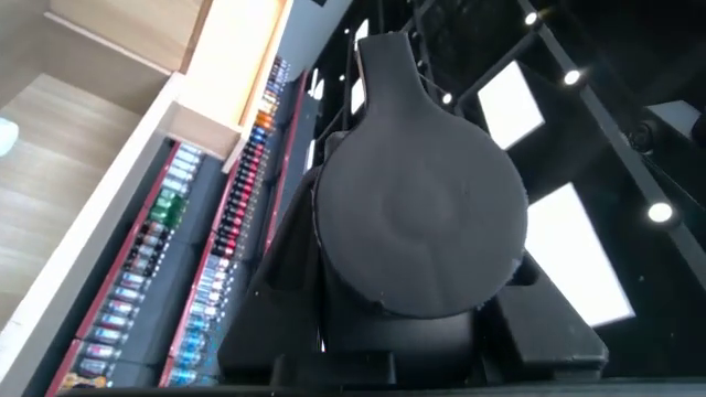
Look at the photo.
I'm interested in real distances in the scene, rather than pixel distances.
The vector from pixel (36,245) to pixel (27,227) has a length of 35 mm.
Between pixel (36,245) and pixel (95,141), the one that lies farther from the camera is pixel (95,141).
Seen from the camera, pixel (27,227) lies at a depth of 567 mm.
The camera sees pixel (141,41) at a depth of 702 mm.
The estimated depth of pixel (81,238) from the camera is 452 mm.
